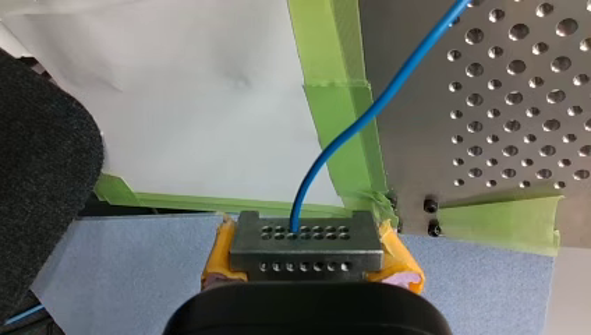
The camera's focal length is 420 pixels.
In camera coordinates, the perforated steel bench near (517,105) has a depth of 0.238 m.
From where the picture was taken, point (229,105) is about 0.313 m away.
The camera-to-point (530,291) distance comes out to 0.412 m.
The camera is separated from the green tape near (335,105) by 0.279 m.
